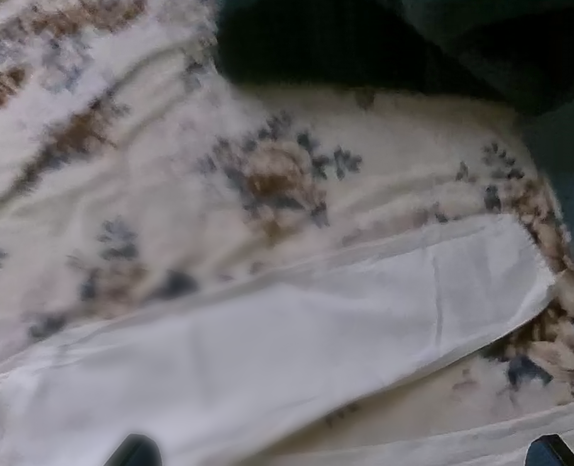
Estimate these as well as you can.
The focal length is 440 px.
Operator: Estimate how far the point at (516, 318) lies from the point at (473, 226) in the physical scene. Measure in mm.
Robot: approx. 134 millimetres
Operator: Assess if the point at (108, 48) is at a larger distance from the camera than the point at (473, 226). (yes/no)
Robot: yes
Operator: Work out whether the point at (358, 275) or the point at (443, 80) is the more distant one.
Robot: the point at (443, 80)
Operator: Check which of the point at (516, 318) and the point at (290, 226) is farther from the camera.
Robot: the point at (290, 226)
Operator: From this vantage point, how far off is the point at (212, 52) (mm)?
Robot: approx. 743 millimetres
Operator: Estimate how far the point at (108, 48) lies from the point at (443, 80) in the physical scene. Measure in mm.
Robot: approx. 644 millimetres
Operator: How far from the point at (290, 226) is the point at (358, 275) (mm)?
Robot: approx. 108 millimetres
